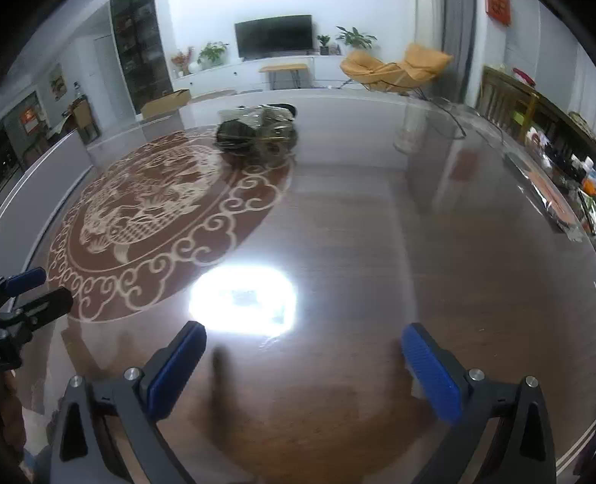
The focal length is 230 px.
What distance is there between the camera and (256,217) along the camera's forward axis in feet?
0.590

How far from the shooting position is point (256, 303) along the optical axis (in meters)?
0.134

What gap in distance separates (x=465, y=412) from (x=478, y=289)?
116 millimetres

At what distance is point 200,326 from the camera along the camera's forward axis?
106mm

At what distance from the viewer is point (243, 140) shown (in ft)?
0.680

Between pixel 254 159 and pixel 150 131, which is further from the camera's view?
pixel 150 131

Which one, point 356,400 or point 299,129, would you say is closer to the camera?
point 356,400

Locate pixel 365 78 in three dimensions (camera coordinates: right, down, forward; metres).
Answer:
(0.493, -1.228, 1.383)

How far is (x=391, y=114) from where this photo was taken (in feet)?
1.067

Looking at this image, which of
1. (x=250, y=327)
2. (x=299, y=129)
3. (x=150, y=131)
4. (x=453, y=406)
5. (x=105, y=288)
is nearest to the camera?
(x=453, y=406)

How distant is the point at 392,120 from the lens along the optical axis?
1.002 feet

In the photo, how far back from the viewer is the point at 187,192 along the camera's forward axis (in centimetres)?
21.3

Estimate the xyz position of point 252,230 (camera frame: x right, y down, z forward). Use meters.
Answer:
(-0.034, -0.009, 0.172)

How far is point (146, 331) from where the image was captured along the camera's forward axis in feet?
0.403

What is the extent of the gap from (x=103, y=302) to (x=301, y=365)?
16.4 centimetres

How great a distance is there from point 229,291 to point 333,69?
2.764 metres

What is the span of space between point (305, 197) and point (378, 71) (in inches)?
67.91
